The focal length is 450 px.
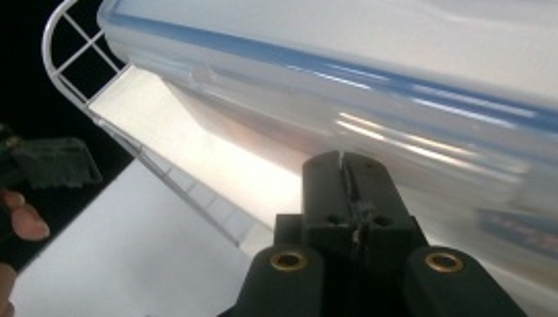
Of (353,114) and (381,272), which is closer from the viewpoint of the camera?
(381,272)

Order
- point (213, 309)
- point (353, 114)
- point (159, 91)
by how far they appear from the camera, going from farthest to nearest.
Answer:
point (213, 309) > point (159, 91) > point (353, 114)

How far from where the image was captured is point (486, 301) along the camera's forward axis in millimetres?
62

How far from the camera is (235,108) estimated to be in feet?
0.57

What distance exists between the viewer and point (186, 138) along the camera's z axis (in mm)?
217

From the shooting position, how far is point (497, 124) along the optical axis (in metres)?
0.09

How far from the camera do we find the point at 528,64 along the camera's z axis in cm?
7.9

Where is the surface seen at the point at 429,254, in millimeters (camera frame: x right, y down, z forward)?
(25, 16, 74)

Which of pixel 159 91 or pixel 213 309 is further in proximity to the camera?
pixel 213 309

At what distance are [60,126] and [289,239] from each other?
1.836 ft

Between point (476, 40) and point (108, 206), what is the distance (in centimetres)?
51.8

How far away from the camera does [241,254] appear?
41.0 centimetres

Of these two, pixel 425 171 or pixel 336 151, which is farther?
pixel 336 151

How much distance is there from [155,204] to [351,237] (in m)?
0.45

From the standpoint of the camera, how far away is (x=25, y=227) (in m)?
0.24

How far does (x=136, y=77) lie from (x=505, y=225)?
0.770ft

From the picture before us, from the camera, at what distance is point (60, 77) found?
26.5cm

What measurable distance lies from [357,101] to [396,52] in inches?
0.64

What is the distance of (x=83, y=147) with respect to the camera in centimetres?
22.2

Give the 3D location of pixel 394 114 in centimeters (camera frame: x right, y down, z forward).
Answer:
(2.9, -1.1, 11.2)

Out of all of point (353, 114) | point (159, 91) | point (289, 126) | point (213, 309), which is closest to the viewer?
point (353, 114)

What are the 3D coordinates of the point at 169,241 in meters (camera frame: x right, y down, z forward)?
(-0.111, 0.085, 0.459)

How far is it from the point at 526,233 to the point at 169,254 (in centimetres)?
40.0
